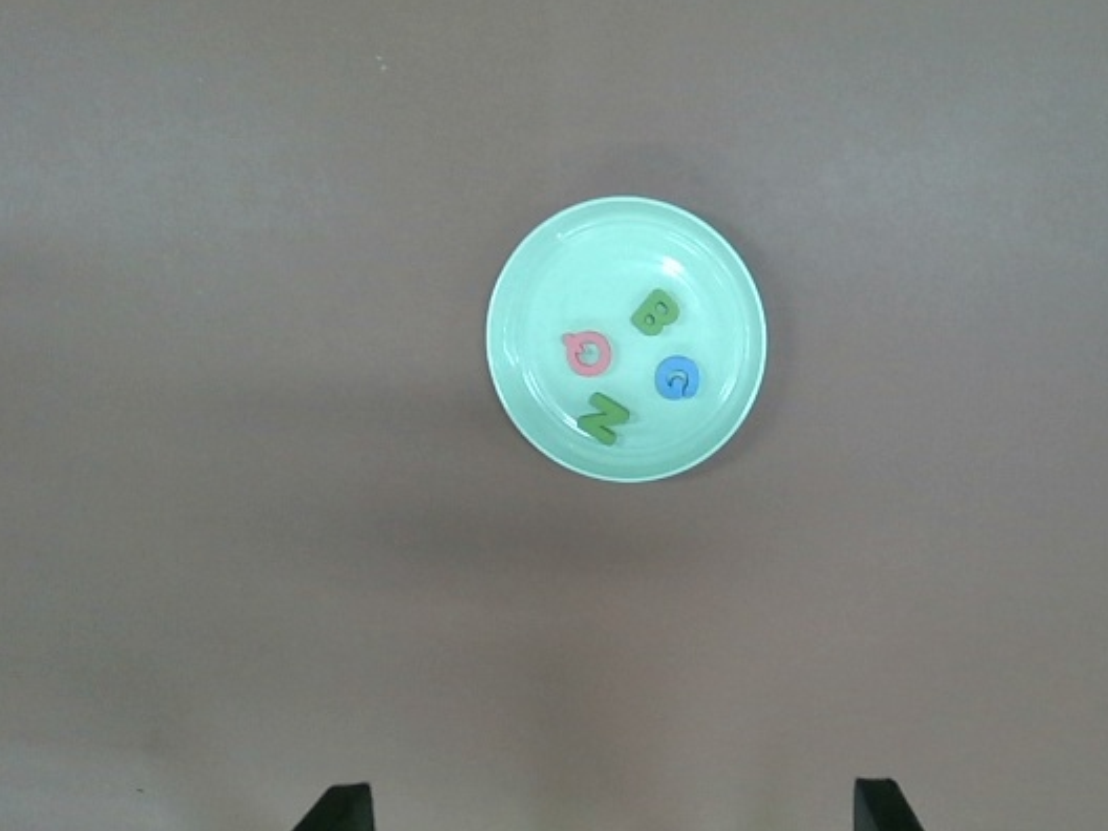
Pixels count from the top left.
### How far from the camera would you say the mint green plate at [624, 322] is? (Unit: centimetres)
58.8 centimetres

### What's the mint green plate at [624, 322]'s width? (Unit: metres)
0.196 metres

